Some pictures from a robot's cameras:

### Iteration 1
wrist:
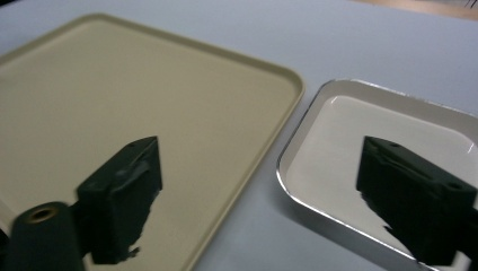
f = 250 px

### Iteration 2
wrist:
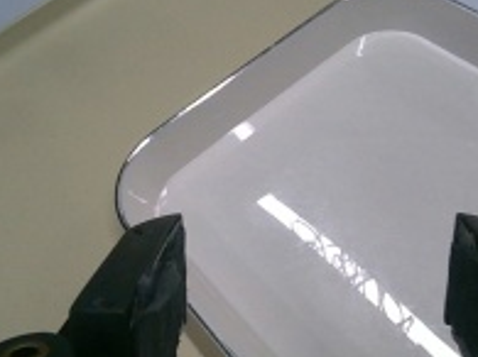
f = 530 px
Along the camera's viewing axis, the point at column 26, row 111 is 0.265 m out.
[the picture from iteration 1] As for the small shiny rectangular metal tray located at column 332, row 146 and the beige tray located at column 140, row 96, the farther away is the beige tray.
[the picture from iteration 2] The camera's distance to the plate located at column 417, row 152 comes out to 0.195 m.
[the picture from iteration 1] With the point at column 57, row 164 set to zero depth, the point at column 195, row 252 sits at -0.055 m.
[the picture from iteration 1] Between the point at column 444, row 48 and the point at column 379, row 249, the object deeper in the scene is the point at column 444, row 48.
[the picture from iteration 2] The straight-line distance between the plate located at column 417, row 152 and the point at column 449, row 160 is 0.012 m.
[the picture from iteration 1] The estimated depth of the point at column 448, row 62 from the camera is 0.292 m.
